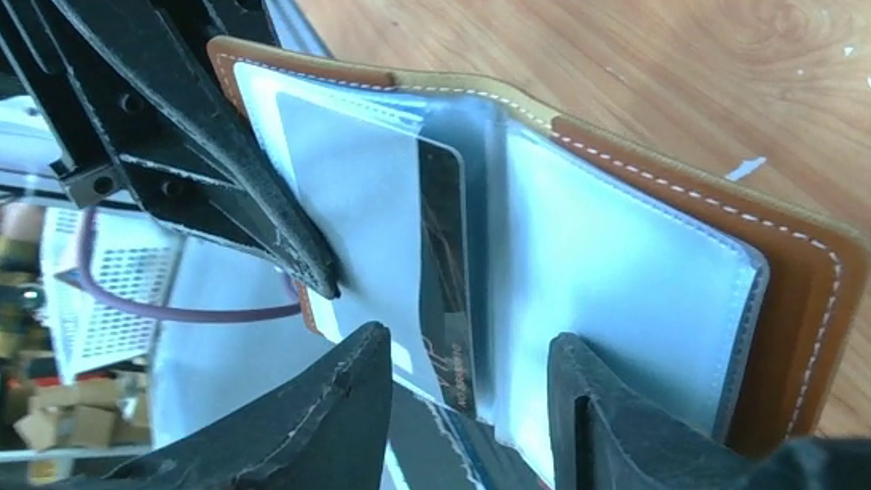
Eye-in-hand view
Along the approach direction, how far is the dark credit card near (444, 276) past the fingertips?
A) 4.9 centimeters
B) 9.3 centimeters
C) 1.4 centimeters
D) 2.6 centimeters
C) 1.4 centimeters
